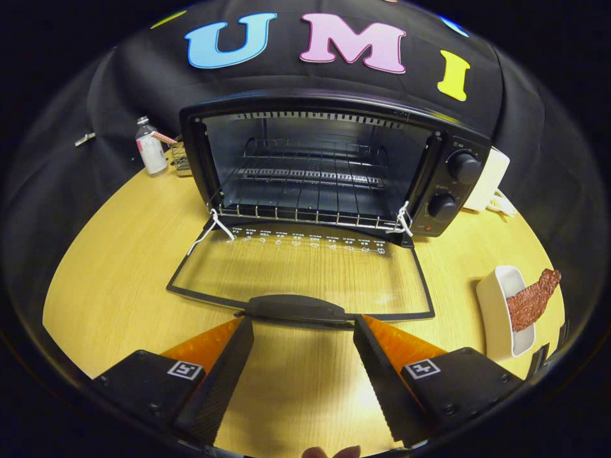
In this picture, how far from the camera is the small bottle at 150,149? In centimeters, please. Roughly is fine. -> Roughly 36 cm from the viewpoint.
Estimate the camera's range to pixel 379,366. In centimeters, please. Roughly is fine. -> 8 cm or so.
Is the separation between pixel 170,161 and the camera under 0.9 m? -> Yep
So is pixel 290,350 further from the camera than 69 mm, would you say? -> Yep
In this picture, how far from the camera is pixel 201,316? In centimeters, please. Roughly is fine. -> It's 19 cm away.
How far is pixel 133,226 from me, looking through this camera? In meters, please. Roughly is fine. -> That's 0.30 m.
